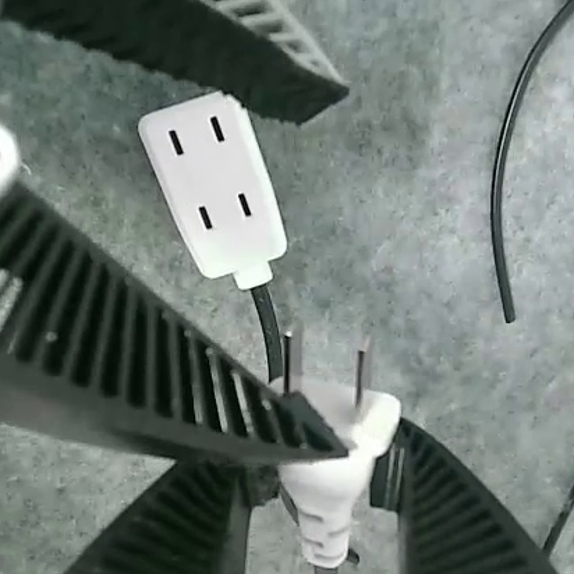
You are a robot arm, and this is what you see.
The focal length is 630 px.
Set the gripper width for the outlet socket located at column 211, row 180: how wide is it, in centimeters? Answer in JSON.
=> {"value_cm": 3.0}
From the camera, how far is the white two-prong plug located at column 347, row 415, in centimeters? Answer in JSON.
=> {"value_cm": 11.5}
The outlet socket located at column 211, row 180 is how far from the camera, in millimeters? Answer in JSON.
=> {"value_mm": 179}
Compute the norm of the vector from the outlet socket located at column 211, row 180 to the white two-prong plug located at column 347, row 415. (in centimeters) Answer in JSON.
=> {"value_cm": 9.5}
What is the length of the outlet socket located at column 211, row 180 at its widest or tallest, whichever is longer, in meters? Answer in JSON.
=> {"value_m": 0.056}
